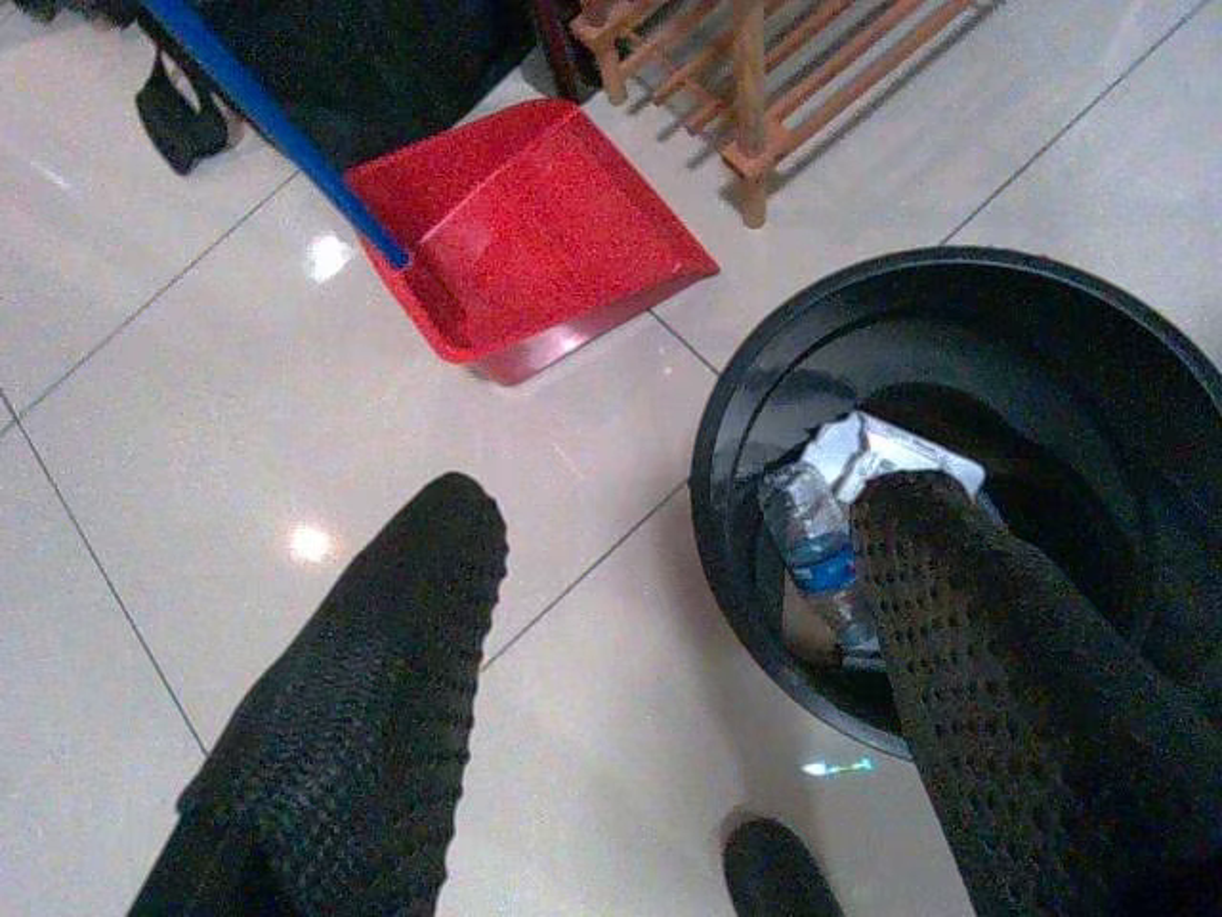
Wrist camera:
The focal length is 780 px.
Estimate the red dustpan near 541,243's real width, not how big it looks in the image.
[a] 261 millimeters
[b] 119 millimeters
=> a
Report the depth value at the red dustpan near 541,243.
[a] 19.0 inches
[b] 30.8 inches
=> b
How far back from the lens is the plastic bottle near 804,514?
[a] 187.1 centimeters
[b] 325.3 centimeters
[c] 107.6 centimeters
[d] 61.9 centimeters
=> d
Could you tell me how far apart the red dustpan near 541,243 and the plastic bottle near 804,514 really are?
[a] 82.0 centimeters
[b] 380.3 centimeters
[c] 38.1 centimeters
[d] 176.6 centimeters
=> c
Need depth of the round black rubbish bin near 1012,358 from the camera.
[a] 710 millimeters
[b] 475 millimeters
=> b
